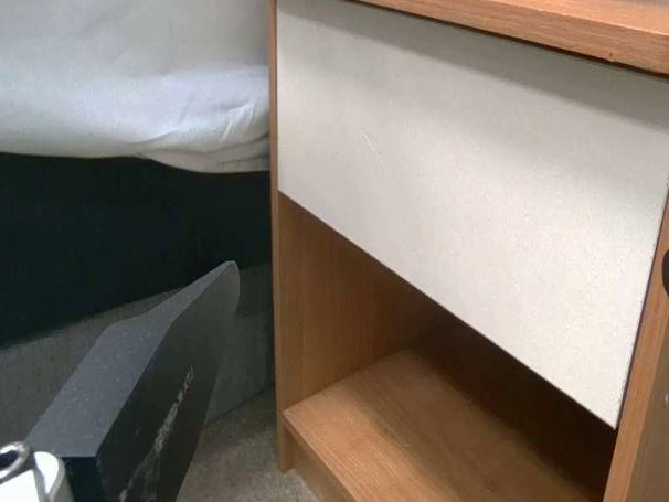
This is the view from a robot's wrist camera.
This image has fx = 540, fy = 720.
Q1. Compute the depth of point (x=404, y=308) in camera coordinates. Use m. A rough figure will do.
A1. 0.73 m

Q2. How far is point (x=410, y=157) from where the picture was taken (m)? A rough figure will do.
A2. 0.40 m

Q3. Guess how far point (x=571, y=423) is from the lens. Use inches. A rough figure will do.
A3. 25 in

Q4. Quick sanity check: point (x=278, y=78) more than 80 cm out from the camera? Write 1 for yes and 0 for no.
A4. 0

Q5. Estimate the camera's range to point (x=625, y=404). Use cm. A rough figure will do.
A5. 29 cm

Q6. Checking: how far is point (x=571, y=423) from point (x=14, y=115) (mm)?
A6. 622 mm

